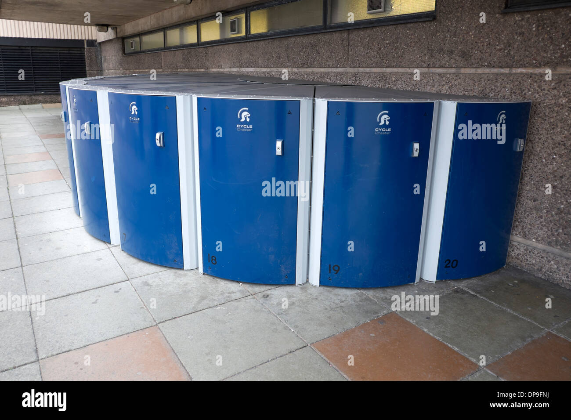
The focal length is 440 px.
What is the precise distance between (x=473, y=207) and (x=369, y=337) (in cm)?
167

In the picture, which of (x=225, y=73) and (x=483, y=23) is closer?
(x=483, y=23)

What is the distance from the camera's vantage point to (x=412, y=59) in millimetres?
5066

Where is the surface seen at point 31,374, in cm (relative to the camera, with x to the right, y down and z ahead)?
(-162, 105, 279)

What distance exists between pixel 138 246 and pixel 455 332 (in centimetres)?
307

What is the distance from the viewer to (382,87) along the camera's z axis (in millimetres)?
5555

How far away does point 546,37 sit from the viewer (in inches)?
152

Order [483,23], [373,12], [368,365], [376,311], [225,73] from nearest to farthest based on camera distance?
1. [368,365]
2. [376,311]
3. [483,23]
4. [373,12]
5. [225,73]

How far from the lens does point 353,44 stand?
19.1 ft

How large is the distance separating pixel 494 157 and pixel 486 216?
22.2 inches

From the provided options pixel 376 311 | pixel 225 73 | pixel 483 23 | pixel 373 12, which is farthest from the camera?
pixel 225 73

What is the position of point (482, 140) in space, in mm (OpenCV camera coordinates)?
(1749, -613, 3869)

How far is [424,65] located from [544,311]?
113 inches

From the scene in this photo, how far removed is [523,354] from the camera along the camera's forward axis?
3088mm

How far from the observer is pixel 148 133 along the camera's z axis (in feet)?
13.2

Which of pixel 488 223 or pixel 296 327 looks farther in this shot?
pixel 488 223

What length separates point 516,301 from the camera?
3812mm

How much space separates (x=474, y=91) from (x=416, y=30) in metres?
1.03

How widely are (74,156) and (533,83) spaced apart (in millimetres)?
5113

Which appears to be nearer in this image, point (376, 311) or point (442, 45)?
point (376, 311)

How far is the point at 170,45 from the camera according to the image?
1165cm

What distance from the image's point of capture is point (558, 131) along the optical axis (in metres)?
3.94

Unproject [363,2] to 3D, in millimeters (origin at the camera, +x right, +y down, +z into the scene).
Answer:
(995, -2630, 5547)
